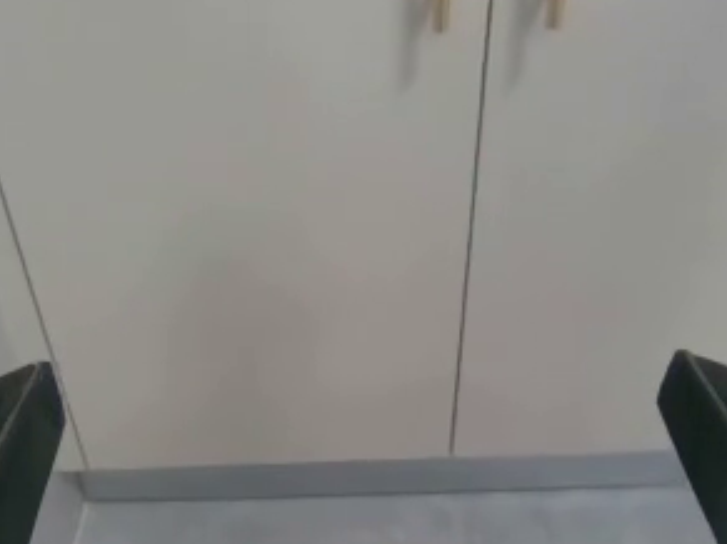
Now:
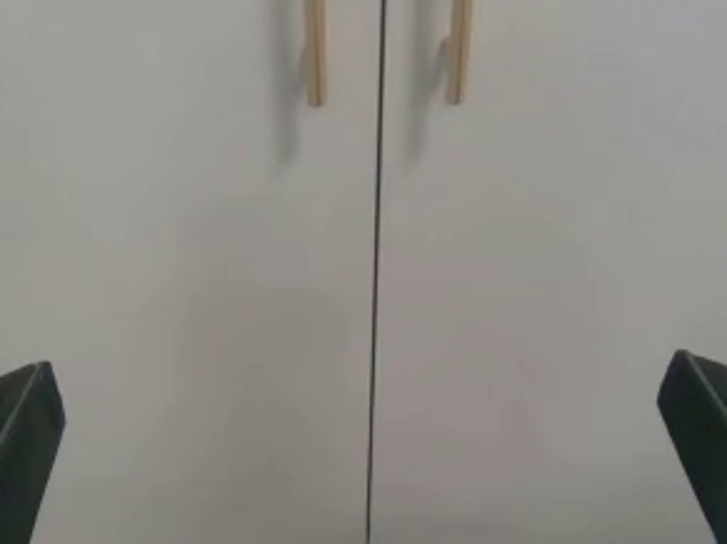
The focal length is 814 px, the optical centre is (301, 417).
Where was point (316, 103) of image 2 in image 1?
[438, 30]
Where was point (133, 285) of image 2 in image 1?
[270, 195]
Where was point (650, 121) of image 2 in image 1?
[713, 42]
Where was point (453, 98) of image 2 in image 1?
[551, 22]
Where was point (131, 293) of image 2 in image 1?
[268, 201]
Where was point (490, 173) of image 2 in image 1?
[577, 90]
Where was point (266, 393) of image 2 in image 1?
[374, 295]
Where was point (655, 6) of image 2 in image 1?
out of view
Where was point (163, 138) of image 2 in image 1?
[309, 62]
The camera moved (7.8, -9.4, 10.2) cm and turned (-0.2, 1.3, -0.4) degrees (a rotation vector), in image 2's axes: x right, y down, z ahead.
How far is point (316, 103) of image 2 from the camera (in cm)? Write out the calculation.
Match in image 1: (438, 30)
Lens distortion: small
With the camera's turn undone = (438, 30) rotated by (0.2, -1.3, 0.4) degrees = (422, 29)
Shift in x = 422 − 316 = 106 px
Pixels from centre = 422 − 301 = 121 px
Depth = (focal length × move right − pixels from centre × move ahead) ÷ shift = (814 × 7.8 − 121 × 10.2) ÷ 106 = (6349.2 − 1234.2) ÷ 106 = 5115 ÷ 106 = 48.3 cm
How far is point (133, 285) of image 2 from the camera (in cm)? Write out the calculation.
Match in image 1: (270, 195)
Lens distortion: small
With the camera's turn undone = (270, 195) rotated by (0.2, -1.3, 0.4) degrees = (253, 191)
Shift in x = 253 − 133 = 120 px
Pixels from centre = 253 − 301 = -48 px
Depth = (focal length × move right − pixels from centre × move ahead) ÷ shift = (814 × 7.8 − (-48) × 10.2) ÷ 120 = (6349.2 − (-489.6)) ÷ 120 = 6838.8 ÷ 120 = 57.0 cm
